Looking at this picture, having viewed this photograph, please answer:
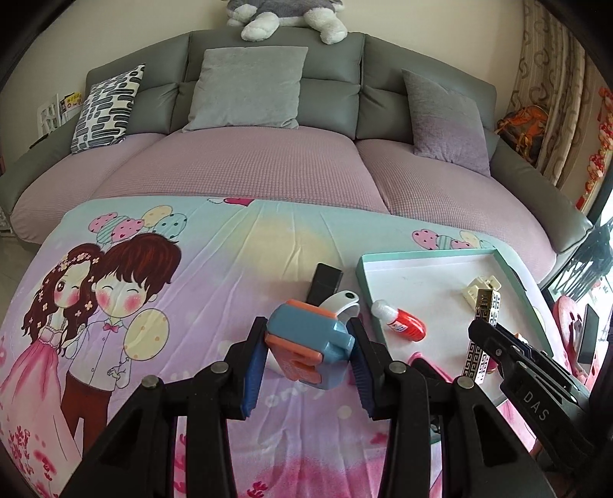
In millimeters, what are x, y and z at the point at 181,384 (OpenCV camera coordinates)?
(-48, 46, 72)

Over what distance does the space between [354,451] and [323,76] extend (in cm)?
108.1

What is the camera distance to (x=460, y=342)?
23.8 cm

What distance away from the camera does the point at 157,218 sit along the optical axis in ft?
1.091

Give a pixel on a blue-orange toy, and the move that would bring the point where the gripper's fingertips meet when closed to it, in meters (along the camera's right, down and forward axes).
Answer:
(307, 345), offset (0.001, 0.000, -0.034)

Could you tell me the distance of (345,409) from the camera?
0.191m

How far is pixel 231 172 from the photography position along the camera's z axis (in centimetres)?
46.1

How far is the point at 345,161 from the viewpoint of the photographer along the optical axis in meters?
0.570

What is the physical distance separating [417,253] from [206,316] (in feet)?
0.918

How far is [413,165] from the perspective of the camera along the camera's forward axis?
616mm

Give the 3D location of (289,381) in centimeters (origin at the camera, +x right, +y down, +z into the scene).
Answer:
(-1.5, 11.4, 20.8)

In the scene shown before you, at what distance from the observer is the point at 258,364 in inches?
3.56

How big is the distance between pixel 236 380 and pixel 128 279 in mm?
273

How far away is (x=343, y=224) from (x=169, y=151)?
0.541 metres

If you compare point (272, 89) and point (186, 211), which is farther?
point (272, 89)

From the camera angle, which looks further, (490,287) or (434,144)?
(434,144)

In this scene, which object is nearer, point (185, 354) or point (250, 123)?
point (185, 354)

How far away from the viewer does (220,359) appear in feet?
0.694
